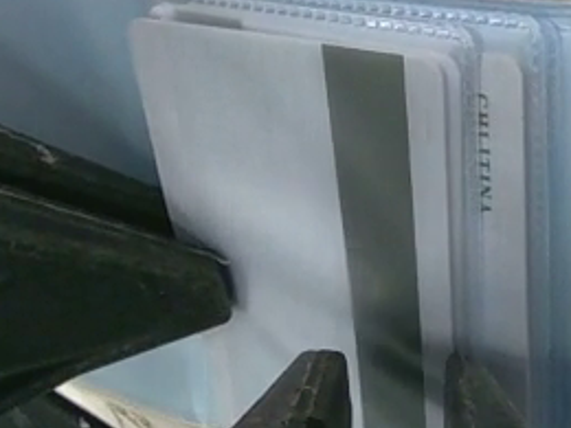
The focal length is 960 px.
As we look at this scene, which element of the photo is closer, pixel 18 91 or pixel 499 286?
pixel 499 286

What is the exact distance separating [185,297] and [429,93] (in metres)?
0.06

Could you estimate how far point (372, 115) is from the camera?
0.14 m

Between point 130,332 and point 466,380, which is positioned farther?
point 130,332

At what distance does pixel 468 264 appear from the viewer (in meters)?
0.14

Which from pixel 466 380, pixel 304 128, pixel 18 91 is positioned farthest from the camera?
pixel 18 91

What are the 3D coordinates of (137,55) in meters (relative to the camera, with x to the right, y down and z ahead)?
(-0.023, -0.026, 0.161)

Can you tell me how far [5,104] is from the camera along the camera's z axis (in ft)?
0.64

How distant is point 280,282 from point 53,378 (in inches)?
1.65

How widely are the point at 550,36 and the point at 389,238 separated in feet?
0.14

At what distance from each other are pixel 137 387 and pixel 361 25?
0.10 metres

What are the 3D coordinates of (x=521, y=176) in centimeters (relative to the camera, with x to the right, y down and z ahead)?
(3.4, -0.5, 13.2)

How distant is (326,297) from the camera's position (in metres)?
0.16

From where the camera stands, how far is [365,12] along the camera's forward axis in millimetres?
139

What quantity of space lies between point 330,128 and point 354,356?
0.138 feet

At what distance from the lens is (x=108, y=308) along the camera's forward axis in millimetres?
162

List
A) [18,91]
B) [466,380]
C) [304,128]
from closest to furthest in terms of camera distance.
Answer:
[466,380] < [304,128] < [18,91]

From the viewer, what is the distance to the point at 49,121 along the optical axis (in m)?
0.19

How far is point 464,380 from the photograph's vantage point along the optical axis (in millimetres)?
126

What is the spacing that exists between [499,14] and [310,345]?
0.07m

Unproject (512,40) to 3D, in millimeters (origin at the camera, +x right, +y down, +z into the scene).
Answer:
(31, -23, 126)

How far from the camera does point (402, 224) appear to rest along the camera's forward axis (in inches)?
5.72
